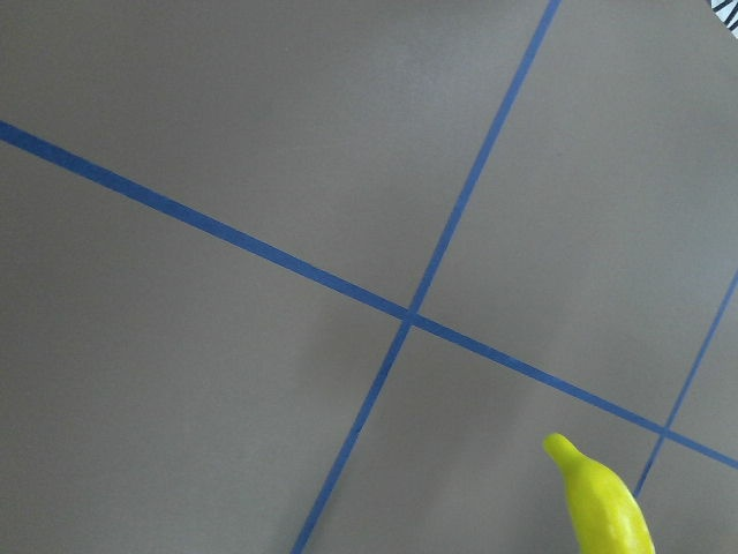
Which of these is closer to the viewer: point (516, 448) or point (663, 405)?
Point (516, 448).
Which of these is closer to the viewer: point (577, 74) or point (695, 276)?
Point (577, 74).
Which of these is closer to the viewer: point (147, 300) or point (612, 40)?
Point (147, 300).
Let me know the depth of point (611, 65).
51.3 centimeters.
